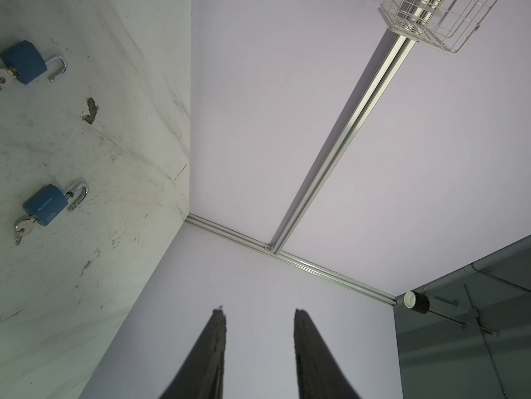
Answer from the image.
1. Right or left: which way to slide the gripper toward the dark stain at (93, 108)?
left
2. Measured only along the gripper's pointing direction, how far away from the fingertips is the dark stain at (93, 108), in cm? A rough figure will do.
25
